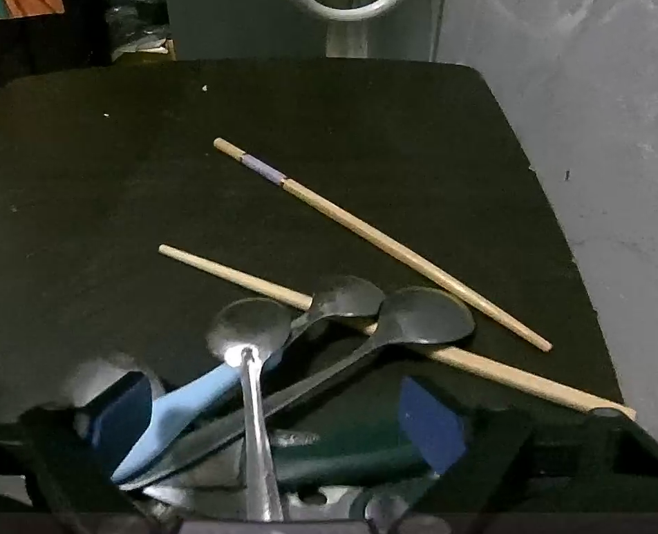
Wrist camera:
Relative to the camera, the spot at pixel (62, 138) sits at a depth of fourteen inches.
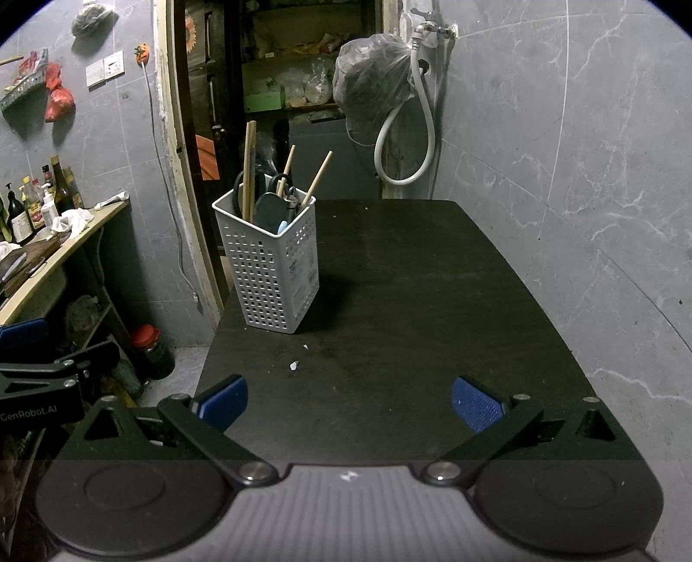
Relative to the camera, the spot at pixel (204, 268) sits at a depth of forty-seven inches.
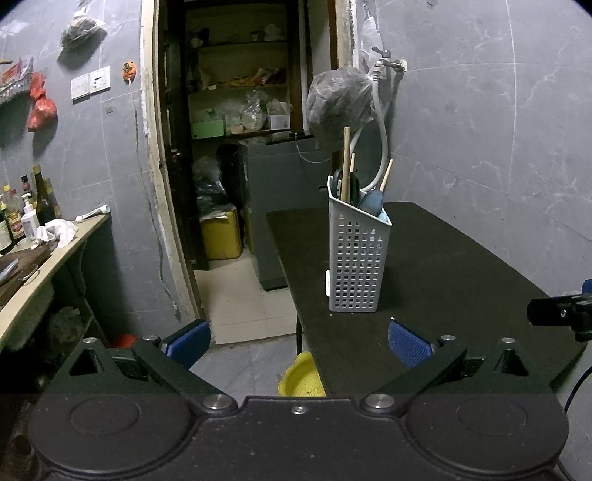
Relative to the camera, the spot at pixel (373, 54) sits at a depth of twenty-nine inches.
